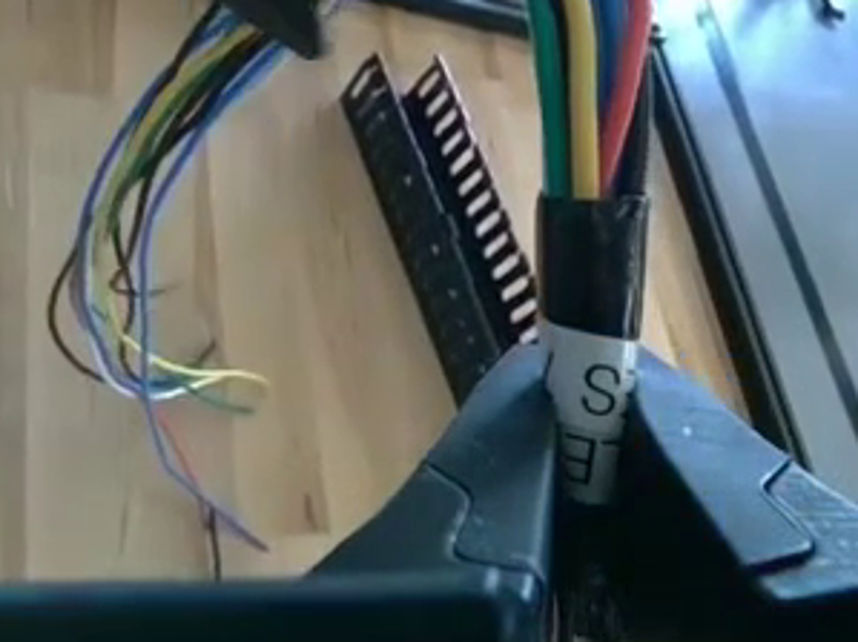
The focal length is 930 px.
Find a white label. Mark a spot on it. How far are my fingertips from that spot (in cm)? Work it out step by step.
Where the fingertips would meet: pixel (586, 392), depth ≈ 10.9 cm
White label: pixel (589, 359), depth ≈ 8.9 cm
Ahead = object depth − fingertip depth = 8.9 − 10.9 = -2.0 cm
Right of the fingertips ≈ -0.2 cm
Down from the fingertips ≈ -0.7 cm
Distance = √(ahead² + right² + down²) = √((-2.0)² + (-0.2)² + (-0.7)²) = 2.1 cm
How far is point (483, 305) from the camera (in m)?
0.542
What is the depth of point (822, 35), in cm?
311.5
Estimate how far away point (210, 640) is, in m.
0.033
